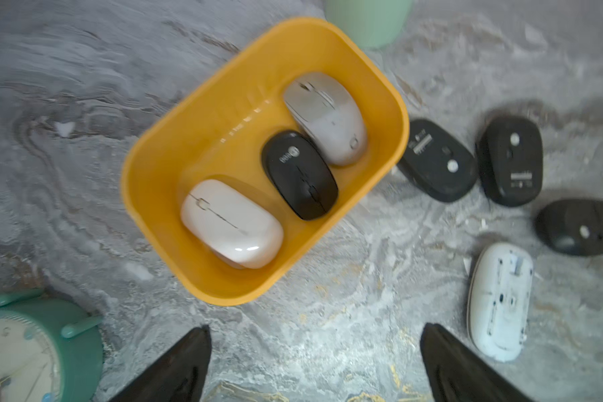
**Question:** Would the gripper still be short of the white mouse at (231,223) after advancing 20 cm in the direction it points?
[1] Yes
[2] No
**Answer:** 2

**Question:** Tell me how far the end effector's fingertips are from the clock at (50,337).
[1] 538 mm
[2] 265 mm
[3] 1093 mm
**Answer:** 2

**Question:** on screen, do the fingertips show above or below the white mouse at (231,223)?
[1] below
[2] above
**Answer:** 1

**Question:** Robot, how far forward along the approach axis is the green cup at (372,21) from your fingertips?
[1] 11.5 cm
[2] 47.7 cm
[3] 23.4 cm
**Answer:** 3

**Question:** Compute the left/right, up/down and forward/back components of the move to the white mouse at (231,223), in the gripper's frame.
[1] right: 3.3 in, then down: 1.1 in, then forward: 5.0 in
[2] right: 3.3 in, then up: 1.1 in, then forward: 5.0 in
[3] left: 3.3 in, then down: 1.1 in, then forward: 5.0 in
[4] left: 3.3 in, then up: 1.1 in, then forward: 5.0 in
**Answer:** 3

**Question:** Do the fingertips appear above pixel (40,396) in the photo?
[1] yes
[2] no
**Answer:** 1

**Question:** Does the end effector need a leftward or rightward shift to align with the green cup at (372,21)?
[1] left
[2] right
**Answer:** 2

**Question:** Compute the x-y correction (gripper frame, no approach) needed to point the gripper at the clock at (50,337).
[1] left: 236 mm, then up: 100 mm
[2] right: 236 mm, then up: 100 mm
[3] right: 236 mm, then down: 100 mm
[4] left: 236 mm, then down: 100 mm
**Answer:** 4

